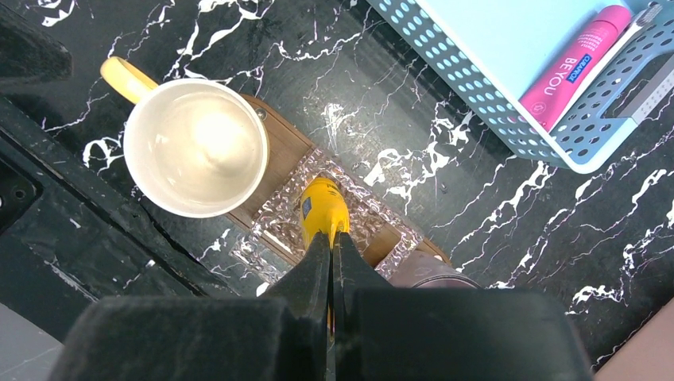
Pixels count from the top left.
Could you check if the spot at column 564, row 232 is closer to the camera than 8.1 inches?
no
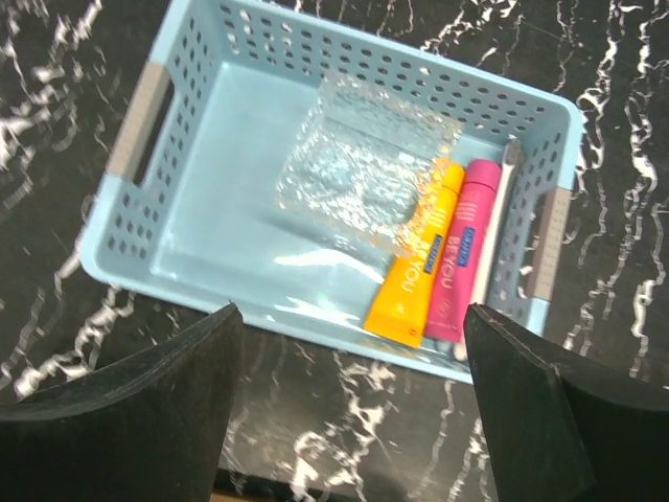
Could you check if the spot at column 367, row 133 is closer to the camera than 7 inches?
no
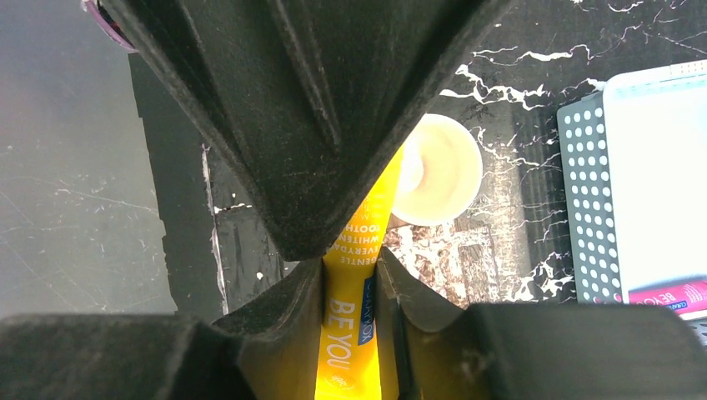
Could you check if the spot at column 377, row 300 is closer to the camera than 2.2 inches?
no
